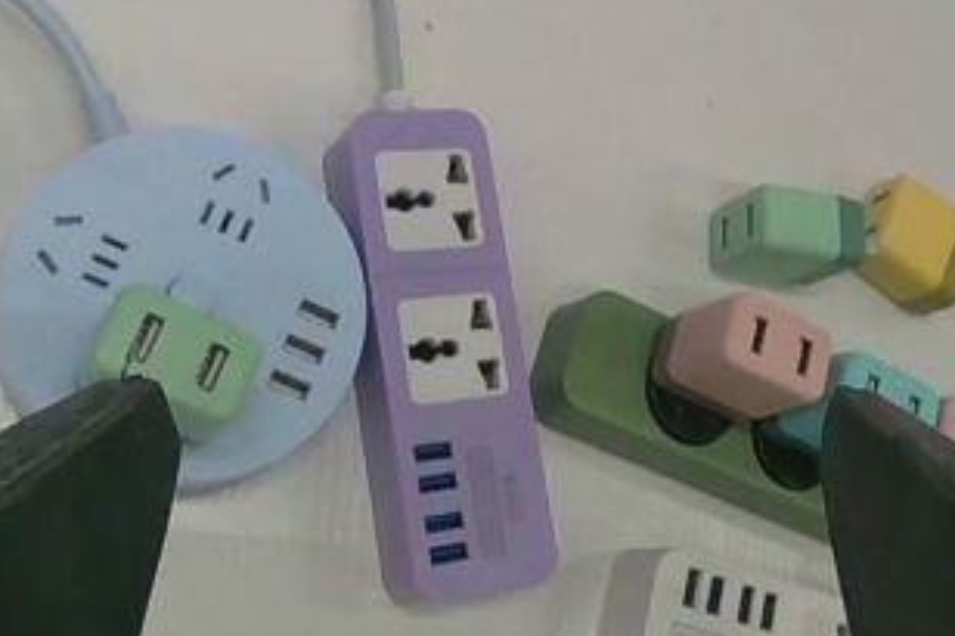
The segment joining the purple power strip located at (441, 352) and the round blue socket located at (237, 221) has a length of 7.5 centimeters.
The real width of the purple power strip located at (441, 352) is roughly 5.2 centimeters.
Lengthwise, the purple power strip located at (441, 352) comes in at around 15.5 centimeters.
Looking through the camera, the purple power strip located at (441, 352) is about 38.7 centimeters away.
